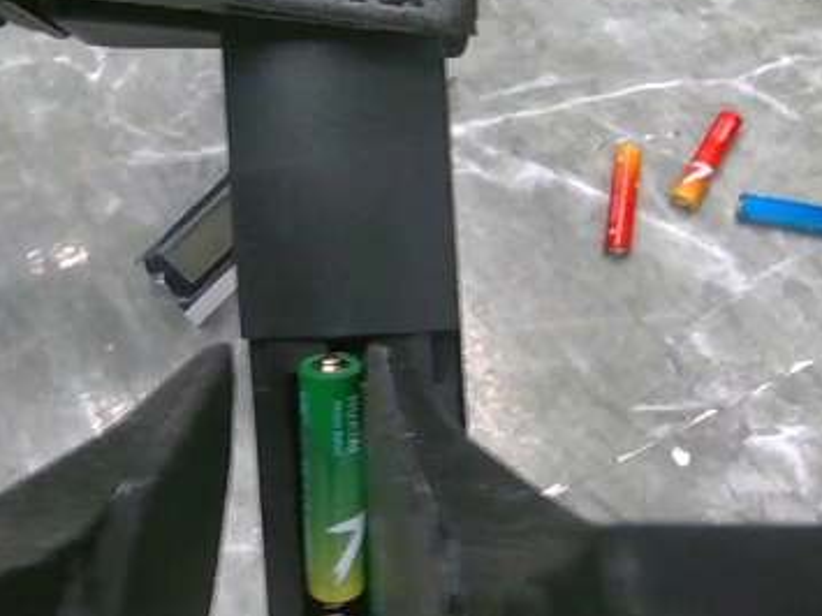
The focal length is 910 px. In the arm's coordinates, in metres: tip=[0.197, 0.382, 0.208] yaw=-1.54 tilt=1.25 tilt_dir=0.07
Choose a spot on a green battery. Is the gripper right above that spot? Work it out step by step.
Green battery: pixel (329, 378)
Going straight down, the gripper lands at: (299, 374)
Offset right in the image ≈ 0.005 m
Offset up in the image ≈ -0.001 m
Image right, in the arm's axes = (cos(yaw), sin(yaw)) = (cos(-1.54), sin(-1.54)) = (0.031, -1.000)
Image up, in the arm's axes = (-sin(yaw), cos(yaw)) = (1.000, 0.031)
Move = offset right · image right + offset up · image up = 0.005 · (0.031, -1.000) + (-0.001) · (1.000, 0.031) = (-0.001, -0.005) m
Goal = tip + move = (0.197, 0.382) + (-0.001, -0.005) = (0.196, 0.377) m
Length of the move = √((-0.001)² + (-0.005)²) = 0.005 m
Lined up (within 0.02 m)? 0.005 < 0.02, so yes
